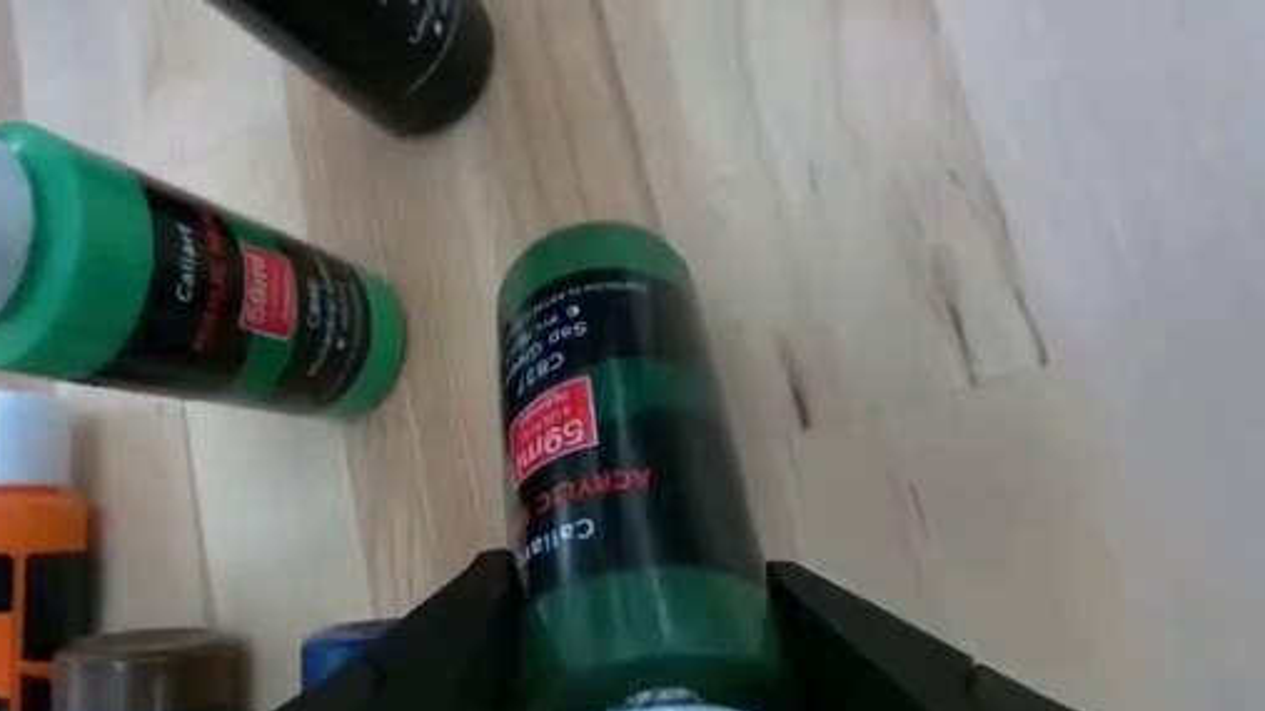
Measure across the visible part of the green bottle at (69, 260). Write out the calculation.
Actual span ~ 3.1 cm
Endpoints: (35, 375), (100, 158)
Span in the image = sqrt((100 - 35)**2 + (375 - 158)**2) = 227 px
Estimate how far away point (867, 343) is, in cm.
13.5
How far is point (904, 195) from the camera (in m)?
0.135
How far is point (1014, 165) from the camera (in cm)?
12.8
